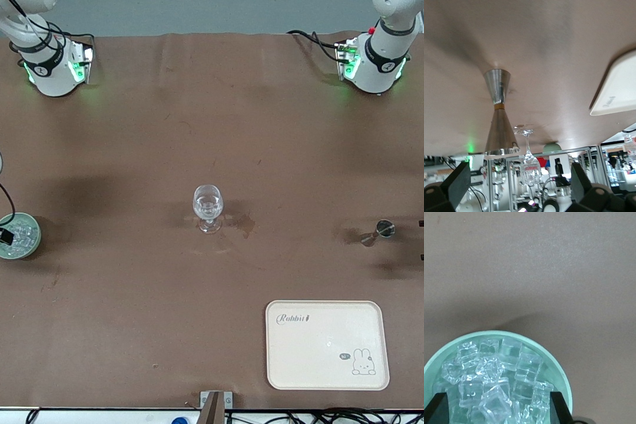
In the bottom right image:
Please report the distance between the lens and the bowl at pixel (559, 375). Measure in centimetres. No need to be exact. Say it as you would aloud. twenty-one centimetres
Please report the distance between the lens and the point at (455, 231). Measure in centimetres. No need to be exact. Say it as you would aloud. twenty-three centimetres
Please report the distance between the lens and the ice at pixel (494, 390). Measure in centimetres. No need to be exact. Say it as you would aloud. twenty-three centimetres
Please report the distance between the lens and the point at (481, 401). Measure in centimetres. No need to be exact. Say it as you would aloud. twenty-three centimetres
Please report the distance between the lens and the point at (567, 338). Measure in centimetres. No need to be exact. Say it as you would aloud. twenty-five centimetres
Please report the distance between the lens and the point at (460, 411). Measure in centimetres. No need to be exact. Say it as you would aloud. twenty-three centimetres
Please report the distance between the lens and the point at (623, 334). Measure in centimetres. No need to be exact. Say it as you would aloud. twenty-six centimetres
distance camera the point at (546, 225)
Measure in centimetres. No need to be exact. Say it as you would aloud. twenty-three centimetres
